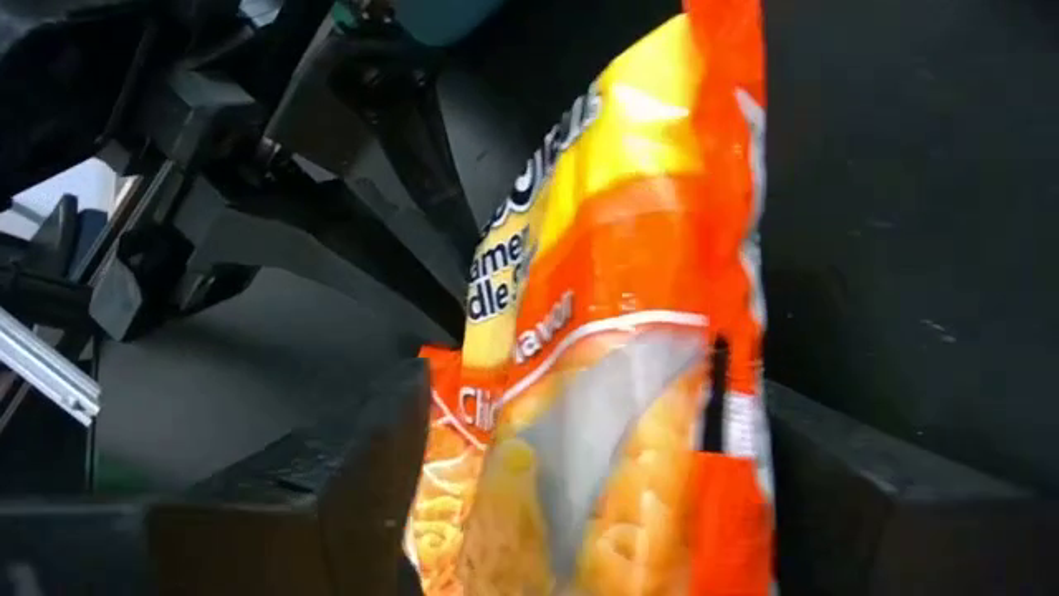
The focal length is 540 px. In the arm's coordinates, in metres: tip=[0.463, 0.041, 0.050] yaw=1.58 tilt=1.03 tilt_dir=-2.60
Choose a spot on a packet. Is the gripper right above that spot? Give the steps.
Packet: at (613, 346)
Spot straight below the gripper: (580, 390)
Error right in the image ≈ 0.021 m
Error up in the image ≈ -0.003 m
Image right, in the arm's axes = (cos(yaw), sin(yaw)) = (cos(1.58), sin(1.58)) = (-0.009, 1.000)
Image up, in the arm's axes = (-sin(yaw), cos(yaw)) = (-1.000, -0.009)
Move = error right × image right + error up × image up = 0.021 × (-0.009, 1.000) + (-0.003) × (-1.000, -0.009) = (0.003, 0.021) m
Goal = tip + move = (0.463, 0.041) + (0.003, 0.021) = (0.466, 0.062) m
Length of the move = √(0.003² + 0.021²) = 0.021 m
Lined up (within 0.02 m)? 0.021 ≥ 0.02, so no
